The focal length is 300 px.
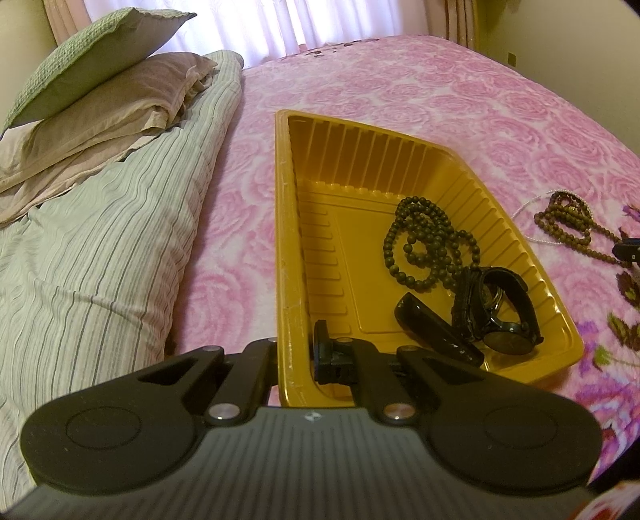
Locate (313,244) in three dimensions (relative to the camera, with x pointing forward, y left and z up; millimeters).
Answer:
(241, 0, 7)

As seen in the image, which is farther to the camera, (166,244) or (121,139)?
(121,139)

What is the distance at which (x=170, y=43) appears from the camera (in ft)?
4.45

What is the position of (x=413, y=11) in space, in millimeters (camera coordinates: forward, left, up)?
(1336, -628, 1522)

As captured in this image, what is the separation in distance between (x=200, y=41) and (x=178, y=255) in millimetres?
1777

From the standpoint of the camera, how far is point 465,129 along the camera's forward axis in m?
0.43

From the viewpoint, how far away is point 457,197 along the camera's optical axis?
0.28 m

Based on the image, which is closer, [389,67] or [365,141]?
[365,141]

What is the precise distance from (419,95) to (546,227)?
0.45 metres

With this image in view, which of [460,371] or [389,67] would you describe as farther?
[389,67]

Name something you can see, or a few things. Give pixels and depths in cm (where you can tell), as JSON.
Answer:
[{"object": "yellow plastic tray", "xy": [286, 248], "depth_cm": 14.7}, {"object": "dark bead necklace", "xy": [424, 244]}, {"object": "black watch", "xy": [496, 308], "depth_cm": 18.9}, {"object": "striped quilt", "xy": [100, 248], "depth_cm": 23.5}, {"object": "black band", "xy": [436, 334]}]

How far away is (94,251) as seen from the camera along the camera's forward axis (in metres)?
0.23

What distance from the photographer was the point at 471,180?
0.27 meters

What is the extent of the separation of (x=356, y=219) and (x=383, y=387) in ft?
0.72

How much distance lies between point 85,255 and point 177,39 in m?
1.84

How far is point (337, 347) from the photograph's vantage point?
0.336 feet

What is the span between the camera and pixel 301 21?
1.37 m

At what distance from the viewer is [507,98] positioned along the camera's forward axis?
19.21 inches
